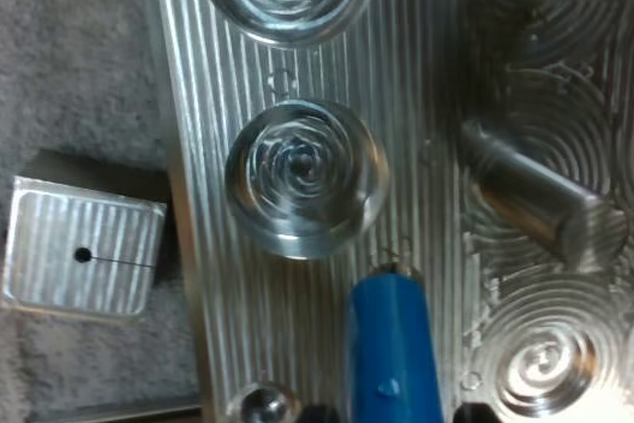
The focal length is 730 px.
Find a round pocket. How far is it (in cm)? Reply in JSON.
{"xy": [306, 177], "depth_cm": 18.8}
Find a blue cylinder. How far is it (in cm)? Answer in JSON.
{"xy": [395, 357], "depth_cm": 11.9}
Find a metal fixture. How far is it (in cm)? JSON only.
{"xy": [199, 129], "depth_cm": 17.3}
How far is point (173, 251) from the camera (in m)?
0.24
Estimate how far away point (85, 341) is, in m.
0.25
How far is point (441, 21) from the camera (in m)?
0.17
